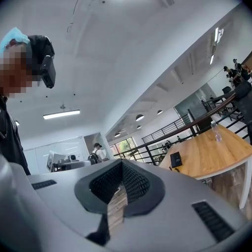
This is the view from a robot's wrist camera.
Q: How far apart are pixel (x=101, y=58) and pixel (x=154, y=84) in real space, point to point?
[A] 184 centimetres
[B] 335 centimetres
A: [A] 184 centimetres
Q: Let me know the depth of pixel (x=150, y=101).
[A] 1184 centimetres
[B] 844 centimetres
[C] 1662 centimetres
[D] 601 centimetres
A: [D] 601 centimetres
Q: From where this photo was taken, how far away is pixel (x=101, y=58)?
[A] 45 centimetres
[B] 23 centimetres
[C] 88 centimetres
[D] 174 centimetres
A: [D] 174 centimetres
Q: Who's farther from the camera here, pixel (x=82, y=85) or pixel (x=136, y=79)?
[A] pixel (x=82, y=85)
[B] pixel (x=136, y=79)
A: [A] pixel (x=82, y=85)
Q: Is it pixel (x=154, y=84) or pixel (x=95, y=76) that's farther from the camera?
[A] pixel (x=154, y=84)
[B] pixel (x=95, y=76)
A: [B] pixel (x=95, y=76)
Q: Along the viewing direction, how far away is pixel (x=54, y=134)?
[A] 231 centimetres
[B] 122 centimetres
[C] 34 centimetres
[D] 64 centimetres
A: [A] 231 centimetres
